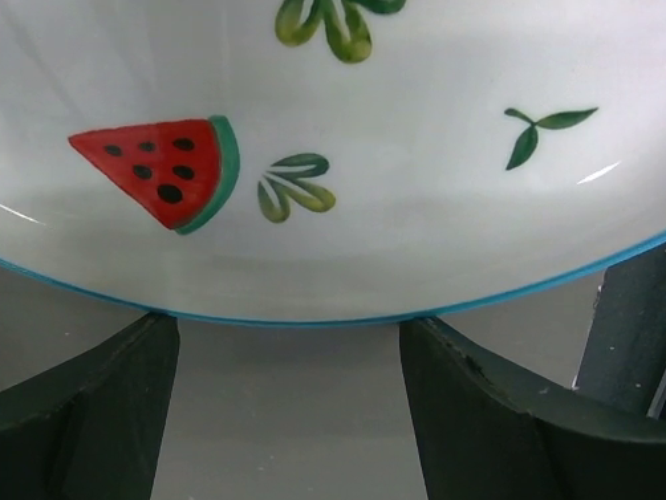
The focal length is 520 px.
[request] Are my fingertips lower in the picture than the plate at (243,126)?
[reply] Yes.
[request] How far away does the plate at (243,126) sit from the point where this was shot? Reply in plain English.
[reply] 99 millimeters, roughly.
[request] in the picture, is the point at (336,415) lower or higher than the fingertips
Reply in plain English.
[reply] The point at (336,415) is lower in the picture.
